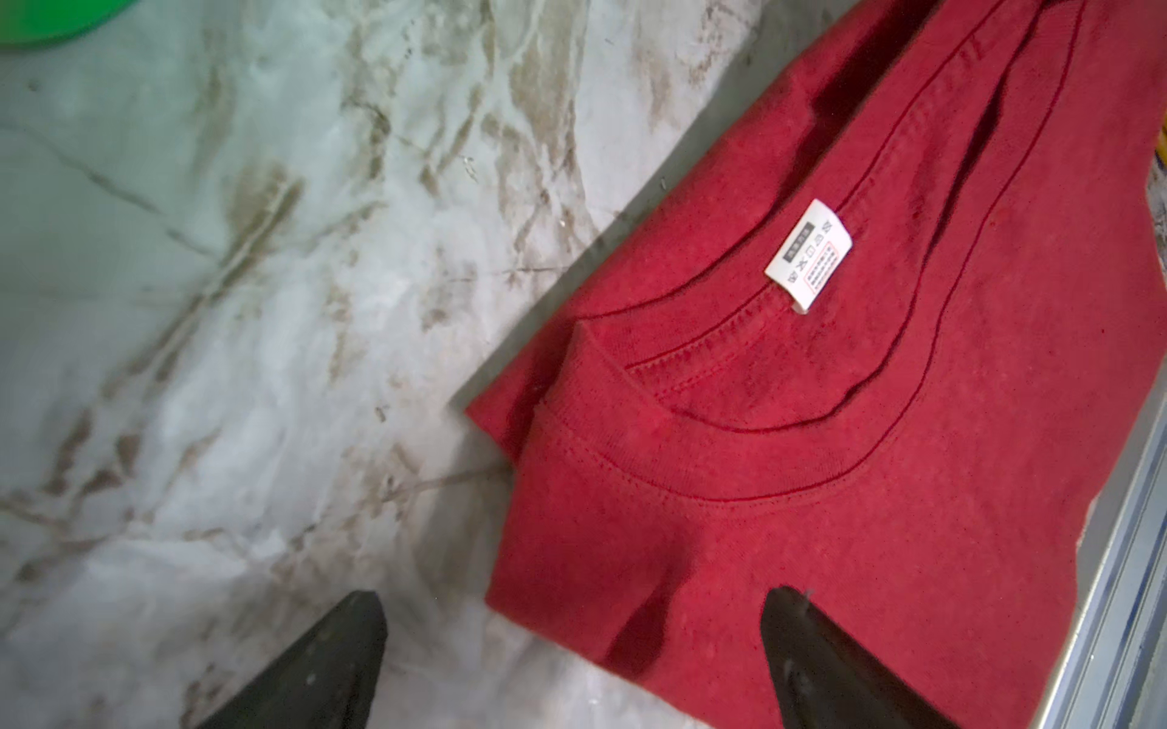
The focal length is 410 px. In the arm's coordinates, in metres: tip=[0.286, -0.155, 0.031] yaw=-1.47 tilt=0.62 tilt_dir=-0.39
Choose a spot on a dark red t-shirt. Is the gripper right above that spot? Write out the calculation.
Dark red t-shirt: at (821, 442)
Going straight down, the gripper lands at: (556, 574)
Gap right in the image ≈ 0.082 m
Gap up in the image ≈ 0.032 m
Image right, in the arm's axes = (cos(yaw), sin(yaw)) = (cos(-1.47), sin(-1.47)) = (0.101, -0.995)
Image up, in the arm's axes = (-sin(yaw), cos(yaw)) = (0.995, 0.101)
Move = gap right × image right + gap up × image up = 0.082 × (0.101, -0.995) + 0.032 × (0.995, 0.101) = (0.040, -0.078) m
Goal = tip + move = (0.286, -0.155) + (0.040, -0.078) = (0.326, -0.233) m
Length of the move = √(0.040² + (-0.078)²) = 0.088 m
Lined up (within 0.02 m)? 0.088 ≥ 0.02, so no
